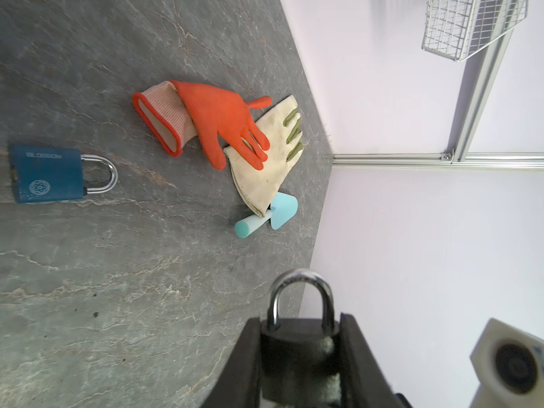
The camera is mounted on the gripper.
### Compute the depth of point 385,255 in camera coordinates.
65.0 centimetres

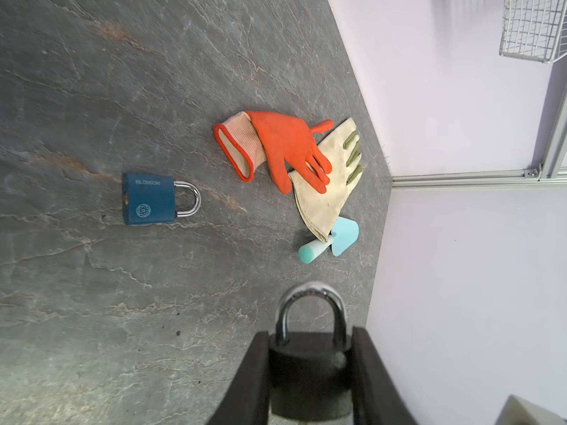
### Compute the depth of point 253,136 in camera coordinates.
27.8 centimetres

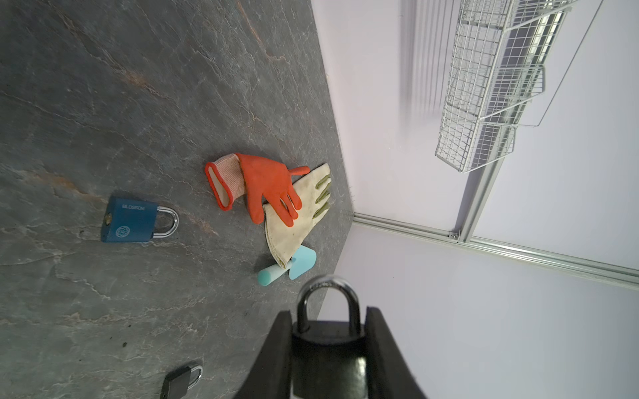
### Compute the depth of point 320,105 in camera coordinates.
51.6 centimetres

